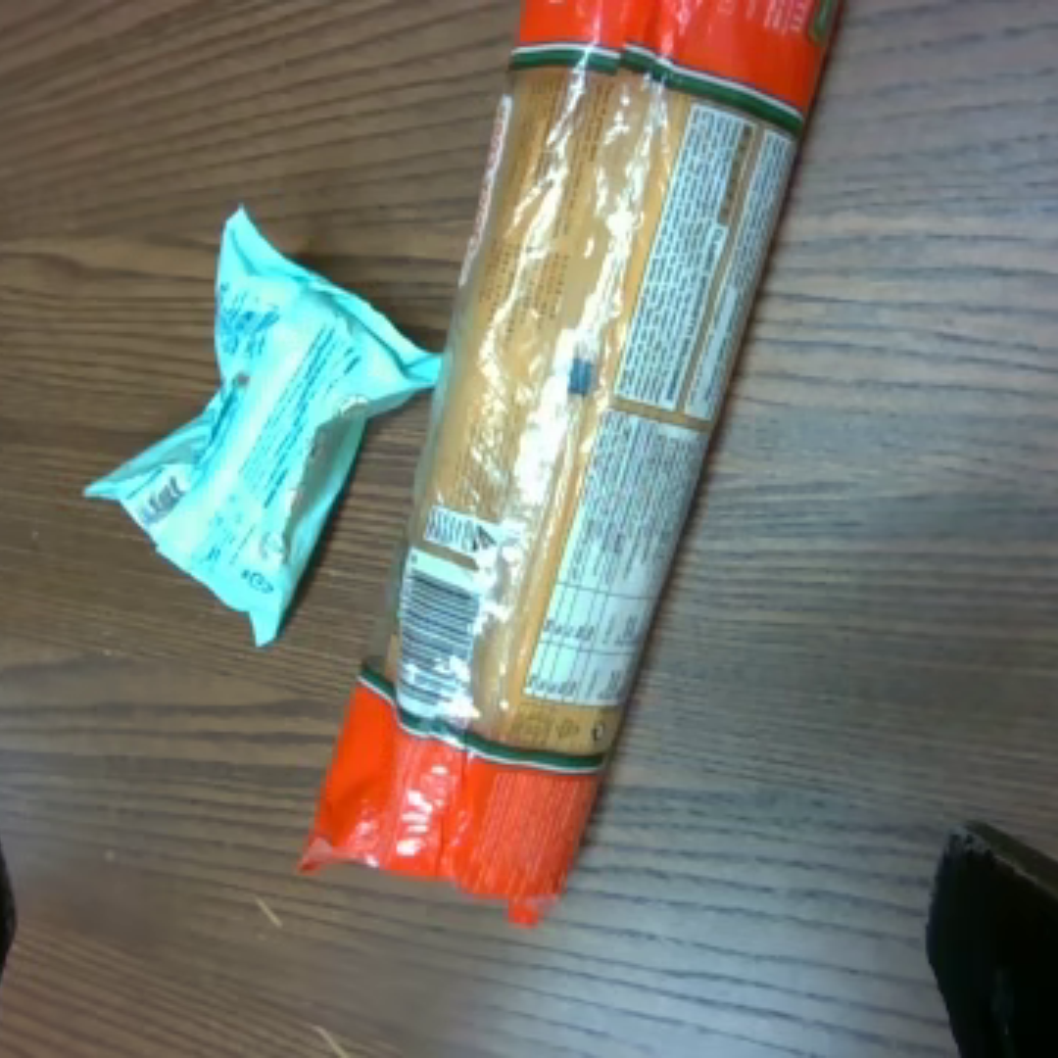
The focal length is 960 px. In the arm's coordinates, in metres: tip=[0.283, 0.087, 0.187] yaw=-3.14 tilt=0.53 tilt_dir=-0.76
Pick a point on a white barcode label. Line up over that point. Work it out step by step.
White barcode label: at (436, 586)
Going straight down, the gripper lands at: (735, 602)
Gap right in the picture ≈ -0.074 m
Gap up in the picture ≈ 0.005 m
Picture right, in the arm's axes = (cos(yaw), sin(yaw)) = (cos(-3.14), sin(-3.14)) = (-1.000, -0.002)
Picture up, in the arm's axes = (-sin(yaw), cos(yaw)) = (0.002, -1.000)
Move = gap right × picture right + gap up × picture up = -0.074 × (-1.000, -0.002) + 0.005 × (0.002, -1.000) = (0.074, -0.005) m
New position = tip + move = (0.283, 0.087) + (0.074, -0.005) = (0.357, 0.082) m
Distance to move = √(0.074² + (-0.005)²) = 0.074 m
Lined up to begin with (within 0.02 m)? 0.074 ≥ 0.02, so no
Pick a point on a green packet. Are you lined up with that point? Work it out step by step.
Green packet: at (227, 489)
Going straight down, the gripper lands at: (735, 602)
Gap right in the picture ≈ -0.157 m
Gap up in the picture ≈ 0.030 m
Picture right, in the arm's axes = (cos(yaw), sin(yaw)) = (cos(-3.14), sin(-3.14)) = (-1.000, -0.002)
Picture up, in the arm's axes = (-sin(yaw), cos(yaw)) = (0.002, -1.000)
Move = gap right × picture right + gap up × picture up = -0.157 × (-1.000, -0.002) + 0.030 × (0.002, -1.000) = (0.157, -0.030) m
New position = tip + move = (0.283, 0.087) + (0.157, -0.030) = (0.440, 0.057) m
Distance to move = √(0.157² + (-0.030)²) = 0.160 m
Lined up (within 0.02 m)? 0.160 ≥ 0.02, so no
